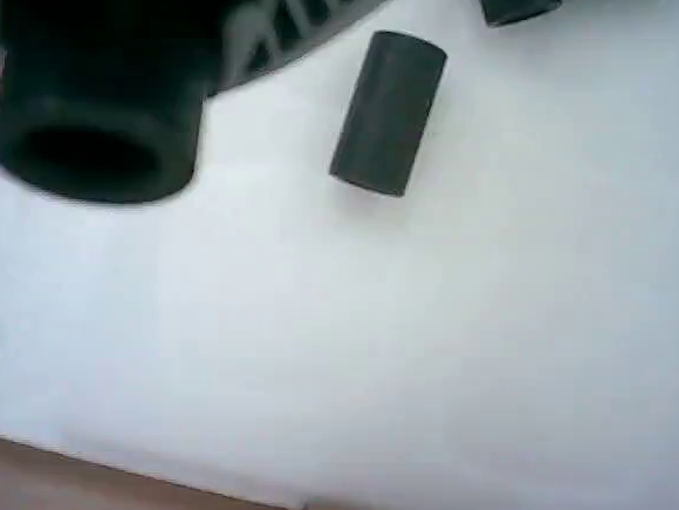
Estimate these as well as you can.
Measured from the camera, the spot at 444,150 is 11.5in away.
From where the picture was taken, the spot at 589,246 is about 11.6in away.
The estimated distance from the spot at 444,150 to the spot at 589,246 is 3.8in.
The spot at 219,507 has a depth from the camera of 10.7in.
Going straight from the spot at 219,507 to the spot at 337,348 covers 3.8in.
